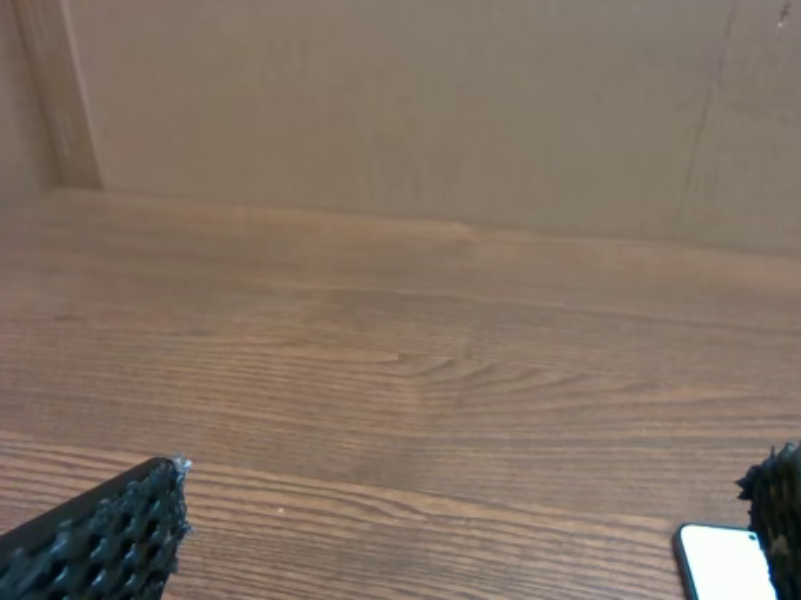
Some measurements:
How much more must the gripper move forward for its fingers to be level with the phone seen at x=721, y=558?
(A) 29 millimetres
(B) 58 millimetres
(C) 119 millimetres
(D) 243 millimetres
C
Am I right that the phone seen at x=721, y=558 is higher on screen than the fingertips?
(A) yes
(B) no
B
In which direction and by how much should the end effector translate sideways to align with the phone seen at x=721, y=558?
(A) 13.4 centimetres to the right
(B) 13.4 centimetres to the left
A
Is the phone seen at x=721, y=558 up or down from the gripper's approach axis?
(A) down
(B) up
A
